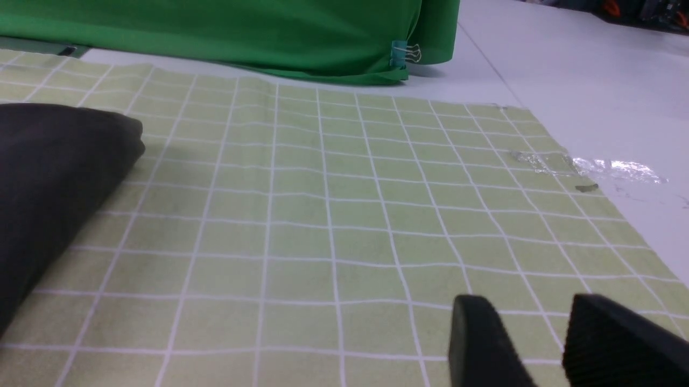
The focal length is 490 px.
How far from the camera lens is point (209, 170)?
422 millimetres

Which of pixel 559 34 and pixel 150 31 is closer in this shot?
pixel 150 31

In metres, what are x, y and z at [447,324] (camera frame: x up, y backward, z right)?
(-0.081, -0.322, 0.061)

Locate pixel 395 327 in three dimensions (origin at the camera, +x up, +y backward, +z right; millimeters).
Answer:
(-80, -313, 26)

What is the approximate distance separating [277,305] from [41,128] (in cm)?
20.5

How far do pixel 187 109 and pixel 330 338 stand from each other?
316mm

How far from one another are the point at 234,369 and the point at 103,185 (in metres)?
0.179

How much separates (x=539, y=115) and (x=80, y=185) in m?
0.562

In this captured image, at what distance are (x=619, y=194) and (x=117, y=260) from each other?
0.481 metres

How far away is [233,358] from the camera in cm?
27.2

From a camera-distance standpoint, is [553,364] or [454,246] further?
[454,246]

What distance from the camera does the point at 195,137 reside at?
0.462 metres

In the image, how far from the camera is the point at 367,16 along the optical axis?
62.3cm

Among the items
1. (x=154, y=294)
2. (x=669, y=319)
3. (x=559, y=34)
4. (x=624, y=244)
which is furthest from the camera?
(x=559, y=34)

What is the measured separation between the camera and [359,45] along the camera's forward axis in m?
0.643

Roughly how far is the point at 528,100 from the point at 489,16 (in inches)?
19.30

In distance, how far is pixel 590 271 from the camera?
15.77 inches

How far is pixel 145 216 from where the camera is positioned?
0.359 m

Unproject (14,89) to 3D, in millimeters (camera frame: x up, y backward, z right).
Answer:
(109, -473, -329)

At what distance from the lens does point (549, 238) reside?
0.430m

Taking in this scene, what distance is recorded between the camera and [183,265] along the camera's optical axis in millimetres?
324

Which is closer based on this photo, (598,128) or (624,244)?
(624,244)

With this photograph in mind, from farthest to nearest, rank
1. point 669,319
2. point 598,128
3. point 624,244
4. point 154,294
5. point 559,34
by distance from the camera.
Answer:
point 559,34
point 598,128
point 624,244
point 669,319
point 154,294
